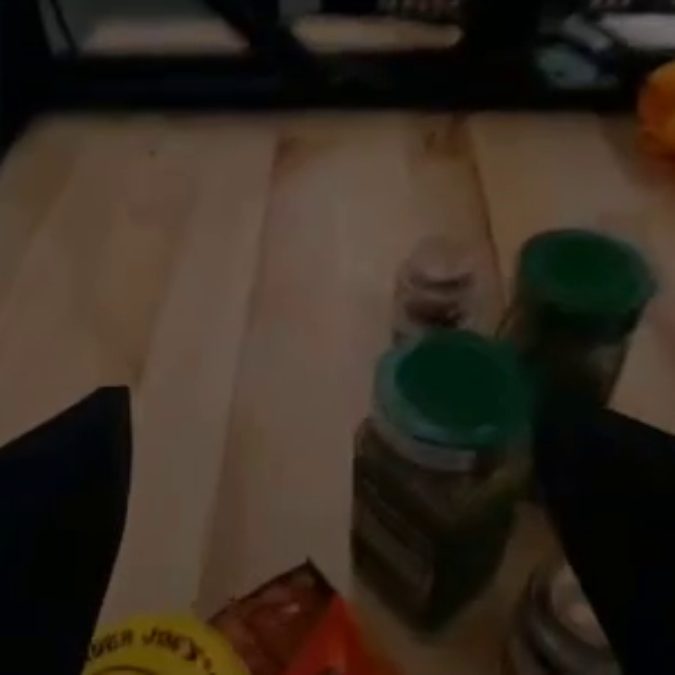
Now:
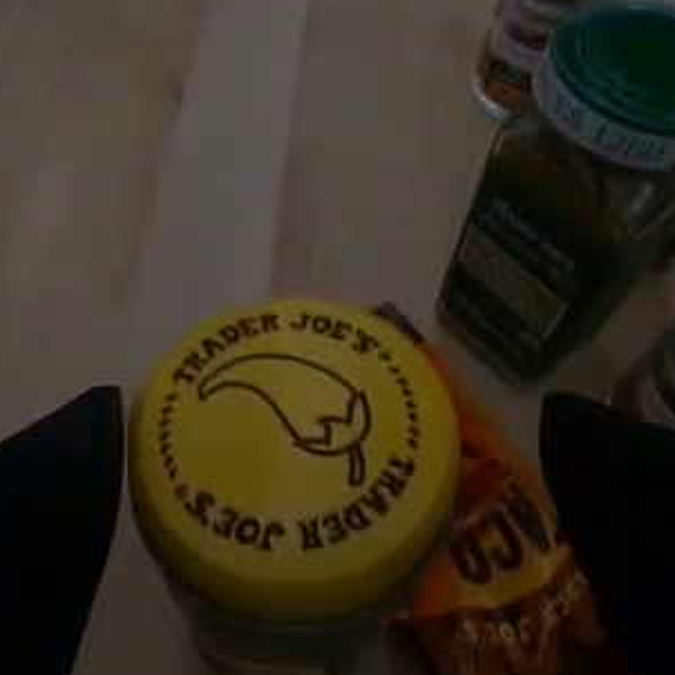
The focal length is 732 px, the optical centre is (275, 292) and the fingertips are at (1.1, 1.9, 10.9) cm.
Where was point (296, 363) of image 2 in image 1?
[140, 674]
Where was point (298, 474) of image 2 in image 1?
out of view
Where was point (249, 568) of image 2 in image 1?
out of view
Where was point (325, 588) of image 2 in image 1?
out of view
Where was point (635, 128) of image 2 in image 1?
[435, 444]
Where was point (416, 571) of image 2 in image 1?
out of view
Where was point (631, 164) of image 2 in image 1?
[440, 468]
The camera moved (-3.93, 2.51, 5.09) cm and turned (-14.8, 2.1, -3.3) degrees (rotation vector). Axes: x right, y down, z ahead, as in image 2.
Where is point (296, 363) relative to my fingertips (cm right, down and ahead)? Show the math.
Same point in image 1: (140, 674)
Lens distortion: small
Corrected for the turn = (140, 674) rotated by (14.8, -2.1, 3.3) degrees = (111, 452)
Disparity in x = 111 - 296 = -185 px
Pixels from centre = 111 - 275 = -164 px
Depth = (focal length * move right - pixels from centre * move ahead) / disparity = (732 * (-3.93) - (-164) * 5.09) / (-185) = (-2876.76 - (-834.76)) / (-185) = -2042 / (-185) = 11.0 cm
Right of the camera = (x - centre x) * depth / focal length = (296 - 275) * 11.0 / 732 = 0.3 cm
Down from the camera = (y - centre y) * depth / focal length = (363 - 292) * 11.0 / 732 = 1.1 cm
Offset = (right, down, depth) - fingertips = (0.3, 1.1, 11.0) - (1.1, 1.9, 10.9) = (-0.8, -0.8, 0.1) cm
Is that point where the fingertips would close? yes
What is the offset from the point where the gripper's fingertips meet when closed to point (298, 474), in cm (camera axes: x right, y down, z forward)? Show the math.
Same point in image 1: out of view, so can't triangulate
Depth by eye ~ 9.9 cm
Right of the camera = (x - centre x) * depth / focal length = (298 - 275) * 9.9 / 732 = 0.3 cm
Down from the camera = (y - centre y) * depth / focal length = (474 - 292) * 9.9 / 732 = 2.5 cm
Offset = (right, down, depth) - fingertips = (0.3, 2.5, 9.9) - (1.1, 1.9, 10.9) = (-0.8, 0.6, -1.0) cm
Is that point where the fingertips would close? yes
